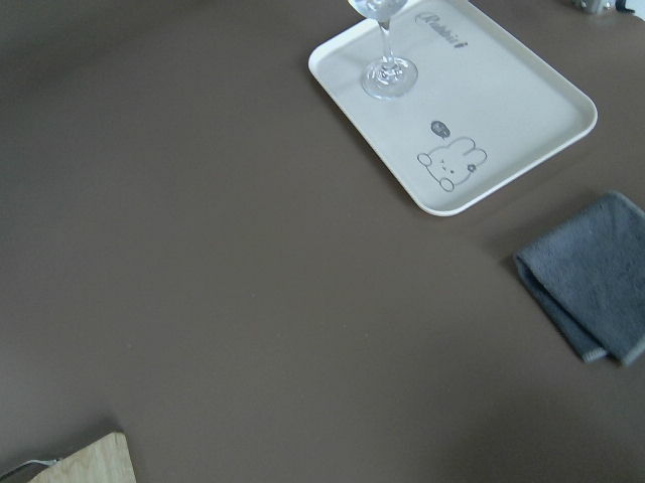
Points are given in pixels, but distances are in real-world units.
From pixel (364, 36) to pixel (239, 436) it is 50.8 centimetres.
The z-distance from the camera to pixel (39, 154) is 65.8 centimetres.
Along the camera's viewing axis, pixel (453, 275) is 45.5 centimetres out.
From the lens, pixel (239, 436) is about 43.2 centimetres away.
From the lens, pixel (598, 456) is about 36.6 centimetres away.
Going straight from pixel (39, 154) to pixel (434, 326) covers 58.8 centimetres.
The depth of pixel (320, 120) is 57.6 centimetres.
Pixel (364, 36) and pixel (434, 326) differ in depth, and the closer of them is pixel (434, 326).
